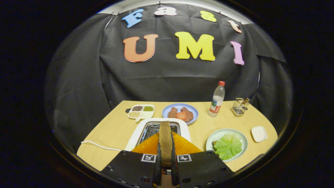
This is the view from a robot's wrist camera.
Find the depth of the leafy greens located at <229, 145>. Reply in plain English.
Judging by eye, the leafy greens located at <229, 145> are 0.194 m from the camera.
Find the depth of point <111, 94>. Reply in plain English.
Judging by eye, point <111, 94> is 0.697 m from the camera.
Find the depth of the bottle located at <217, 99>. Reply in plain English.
Judging by eye, the bottle located at <217, 99> is 0.395 m from the camera.
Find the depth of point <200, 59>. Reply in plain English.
Judging by eye, point <200, 59> is 0.629 m from the camera.
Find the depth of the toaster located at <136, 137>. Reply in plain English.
Judging by eye, the toaster located at <136, 137> is 0.135 m from the camera.
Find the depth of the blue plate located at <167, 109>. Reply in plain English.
Judging by eye, the blue plate located at <167, 109> is 0.500 m from the camera.
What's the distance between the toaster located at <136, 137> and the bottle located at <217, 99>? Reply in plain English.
Straight-line distance, the toaster located at <136, 137> to the bottle located at <217, 99>: 0.417 m.
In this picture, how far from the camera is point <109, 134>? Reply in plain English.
In this image, the depth of point <109, 134> is roughly 0.262 m.
